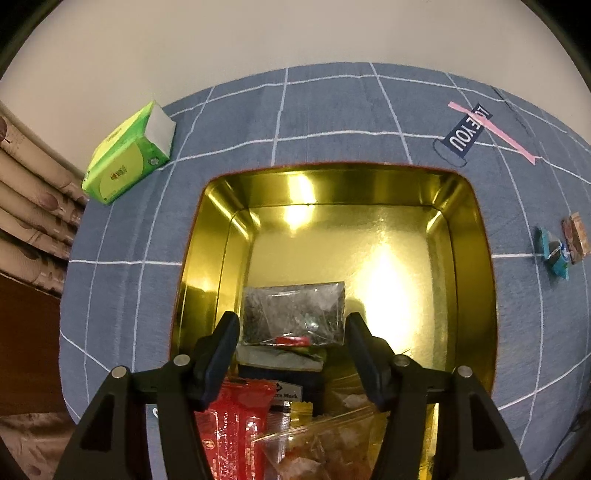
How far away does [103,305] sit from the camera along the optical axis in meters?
0.194

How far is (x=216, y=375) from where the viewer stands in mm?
69

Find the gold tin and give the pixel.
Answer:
(214, 236)

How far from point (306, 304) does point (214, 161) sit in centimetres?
17.8

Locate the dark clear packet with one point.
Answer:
(293, 314)

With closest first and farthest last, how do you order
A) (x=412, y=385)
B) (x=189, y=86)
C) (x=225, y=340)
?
(x=412, y=385)
(x=225, y=340)
(x=189, y=86)

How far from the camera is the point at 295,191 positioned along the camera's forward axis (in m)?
0.155

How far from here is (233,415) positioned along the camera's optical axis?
90 mm

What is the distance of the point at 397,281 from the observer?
0.458ft

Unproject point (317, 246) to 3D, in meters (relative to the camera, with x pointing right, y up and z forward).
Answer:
(0.019, 0.006, 0.160)

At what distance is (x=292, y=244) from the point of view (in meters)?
0.164

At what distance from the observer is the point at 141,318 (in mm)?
173

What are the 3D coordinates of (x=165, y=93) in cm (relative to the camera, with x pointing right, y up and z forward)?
(-22.9, 29.2, 28.8)

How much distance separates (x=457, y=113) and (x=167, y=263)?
35.5 centimetres

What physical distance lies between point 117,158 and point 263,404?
29.1 centimetres

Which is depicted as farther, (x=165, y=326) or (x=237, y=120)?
(x=237, y=120)

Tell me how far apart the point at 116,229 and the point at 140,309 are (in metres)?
0.126

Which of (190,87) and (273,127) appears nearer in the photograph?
(273,127)

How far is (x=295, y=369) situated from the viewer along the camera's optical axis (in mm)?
122
